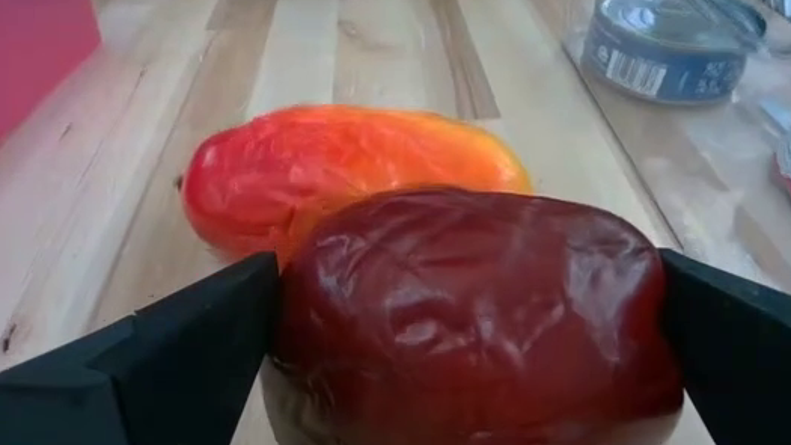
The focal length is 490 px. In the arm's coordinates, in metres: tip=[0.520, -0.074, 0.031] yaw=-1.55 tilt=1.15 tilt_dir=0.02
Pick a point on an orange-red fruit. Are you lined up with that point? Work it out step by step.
Orange-red fruit: pixel (344, 169)
Spot straight below the gripper: (467, 272)
Offset right in the picture ≈ -0.033 m
Offset up in the picture ≈ 0.043 m
Picture right, in the arm's axes = (cos(yaw), sin(yaw)) = (cos(-1.55), sin(-1.55)) = (0.021, -1.000)
Picture up, in the arm's axes = (-sin(yaw), cos(yaw)) = (1.000, 0.021)
Move = offset right × picture right + offset up × picture up = -0.033 × (0.021, -1.000) + 0.043 × (1.000, 0.021) = (0.042, 0.034) m
New position = tip + move = (0.520, -0.074) + (0.042, 0.034) = (0.562, -0.040) m
Distance to move = √(0.042² + 0.034²) = 0.054 m
Lined up (within 0.02 m)? 0.054 ≥ 0.02, so no
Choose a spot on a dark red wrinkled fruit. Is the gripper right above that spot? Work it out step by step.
Dark red wrinkled fruit: pixel (481, 311)
Spot straight below the gripper: (467, 272)
Offset right in the picture ≈ 0.000 m
Offset up in the picture ≈ -0.023 m
Picture right, in the arm's axes = (cos(yaw), sin(yaw)) = (cos(-1.55), sin(-1.55)) = (0.021, -1.000)
Picture up, in the arm's axes = (-sin(yaw), cos(yaw)) = (1.000, 0.021)
Move = offset right × picture right + offset up × picture up = 0.000 × (0.021, -1.000) + (-0.023) × (1.000, 0.021) = (-0.023, 0.000) m
New position = tip + move = (0.520, -0.074) + (-0.023, 0.000) = (0.497, -0.074) m
Distance to move = √((-0.023)² + 0.000²) = 0.023 m
Lined up (within 0.02 m)? 0.023 ≥ 0.02, so no
